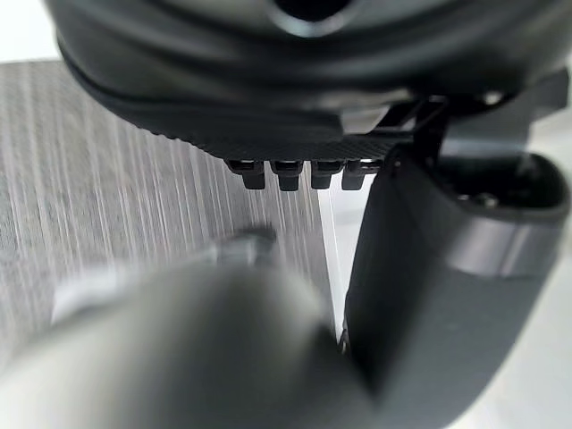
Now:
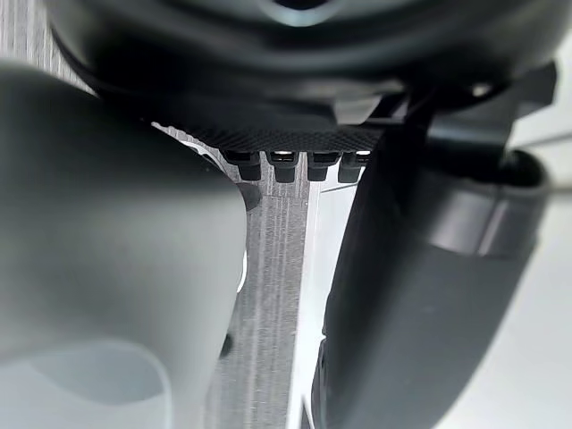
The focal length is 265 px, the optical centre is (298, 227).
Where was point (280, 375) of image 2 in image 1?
hidden
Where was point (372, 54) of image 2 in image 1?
on the gripper
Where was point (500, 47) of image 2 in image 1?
on the gripper
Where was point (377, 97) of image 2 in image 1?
on the gripper
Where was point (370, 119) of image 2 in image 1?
on the gripper
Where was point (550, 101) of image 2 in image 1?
on the gripper
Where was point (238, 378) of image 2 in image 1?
hidden
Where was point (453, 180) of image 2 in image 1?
on the gripper
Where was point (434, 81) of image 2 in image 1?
on the gripper
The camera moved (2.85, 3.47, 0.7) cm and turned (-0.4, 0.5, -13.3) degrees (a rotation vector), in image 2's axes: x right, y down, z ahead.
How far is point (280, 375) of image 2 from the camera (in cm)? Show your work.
In image 1: hidden, so can't triangulate
Estimated depth ≈ 67.1 cm
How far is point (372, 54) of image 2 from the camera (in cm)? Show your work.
In image 1: it moves with the camera, so can't triangulate
Estimated depth ≈ 4.6 cm
